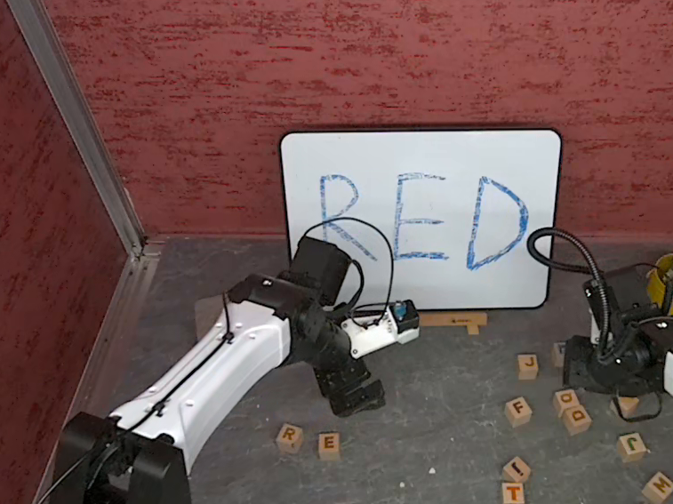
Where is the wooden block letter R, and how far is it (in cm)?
(289, 438), 94.1 cm
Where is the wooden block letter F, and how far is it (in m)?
(519, 412), 0.967 m
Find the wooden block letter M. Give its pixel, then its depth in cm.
(660, 486), 89.8 cm
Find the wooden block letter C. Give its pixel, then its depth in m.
(630, 447), 0.932 m
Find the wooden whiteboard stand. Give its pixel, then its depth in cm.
(473, 321), 105.4 cm
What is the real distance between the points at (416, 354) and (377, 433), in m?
0.16
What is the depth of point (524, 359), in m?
1.03
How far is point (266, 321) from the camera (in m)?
0.60
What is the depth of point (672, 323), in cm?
65.6
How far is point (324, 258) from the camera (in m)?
0.71
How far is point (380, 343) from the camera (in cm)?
78.4
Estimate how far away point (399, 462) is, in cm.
94.7
